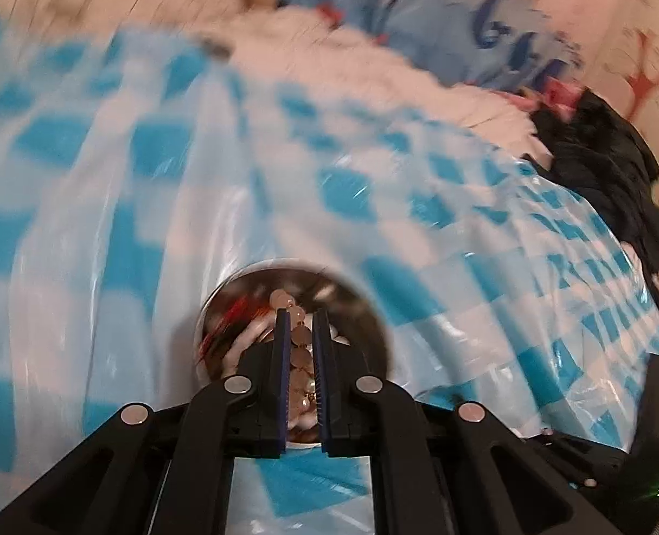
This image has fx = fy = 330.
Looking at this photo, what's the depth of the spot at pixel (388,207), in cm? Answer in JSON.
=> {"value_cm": 32.4}
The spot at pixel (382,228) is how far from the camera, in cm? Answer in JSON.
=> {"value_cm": 30.2}
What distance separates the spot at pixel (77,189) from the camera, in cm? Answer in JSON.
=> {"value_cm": 15.3}
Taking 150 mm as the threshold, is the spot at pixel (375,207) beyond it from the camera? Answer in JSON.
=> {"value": true}
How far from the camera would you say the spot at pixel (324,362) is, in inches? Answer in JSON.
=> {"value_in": 3.6}
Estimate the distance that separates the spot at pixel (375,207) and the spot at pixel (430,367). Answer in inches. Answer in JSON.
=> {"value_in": 6.3}
